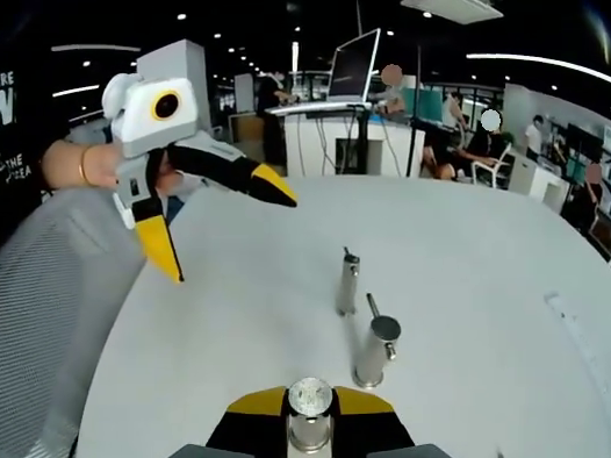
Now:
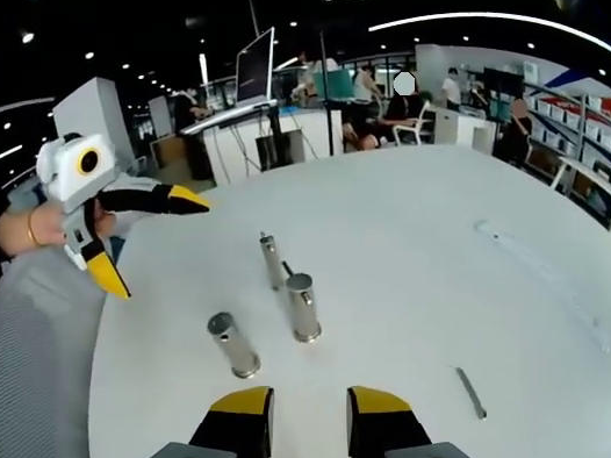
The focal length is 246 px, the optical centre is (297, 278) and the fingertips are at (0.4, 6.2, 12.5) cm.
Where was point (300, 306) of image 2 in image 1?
[376, 353]
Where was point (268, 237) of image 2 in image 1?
[353, 257]
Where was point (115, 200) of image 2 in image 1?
[187, 159]
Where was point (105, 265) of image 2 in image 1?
[159, 232]
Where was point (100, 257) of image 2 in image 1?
[155, 221]
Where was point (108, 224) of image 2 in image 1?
[171, 183]
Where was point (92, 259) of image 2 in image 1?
[144, 221]
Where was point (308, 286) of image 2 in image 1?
[395, 337]
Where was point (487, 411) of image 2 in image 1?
out of view
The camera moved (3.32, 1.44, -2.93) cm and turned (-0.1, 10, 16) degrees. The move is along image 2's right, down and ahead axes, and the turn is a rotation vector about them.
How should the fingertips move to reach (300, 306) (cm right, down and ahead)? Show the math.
In image 1: (376, 353)
Lens distortion: too large to triangulate
Estimated depth ~ 18.1 cm
Right of the camera = (x - centre x) * depth / focal length = (300 - 297) * 18.1 / 246 = 0.2 cm
Down from the camera = (y - centre y) * depth / focal length = (306 - 278) * 18.1 / 246 = 2.1 cm
From the fingertips = (right, down, depth) - fingertips = (0.2, 2.1, 18.1) - (0.4, 6.2, 12.5) = (-0.2, -4.1, 5.6) cm
Between the fingers? no
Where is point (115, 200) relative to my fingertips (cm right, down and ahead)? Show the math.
In image 1: (187, 159)
Lens distortion: too large to triangulate
Estimated depth ~ 19.7 cm
Right of the camera ~ -19.2 cm
Down from the camera ~ -8.2 cm
From the fingertips = (right, down, depth) - fingertips = (-19.2, -8.2, 19.7) - (0.4, 6.2, 12.5) = (-19.6, -14.4, 7.2) cm
Between the fingers? no
